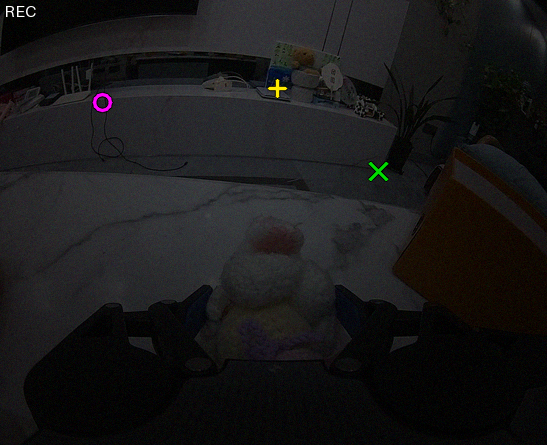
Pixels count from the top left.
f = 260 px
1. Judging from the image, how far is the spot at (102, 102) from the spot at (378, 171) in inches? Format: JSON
{"value_in": 63}
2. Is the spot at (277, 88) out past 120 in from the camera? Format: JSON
{"value": false}
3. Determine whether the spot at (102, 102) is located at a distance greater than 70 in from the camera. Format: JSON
{"value": false}
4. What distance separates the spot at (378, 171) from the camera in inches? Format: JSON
{"value_in": 59}
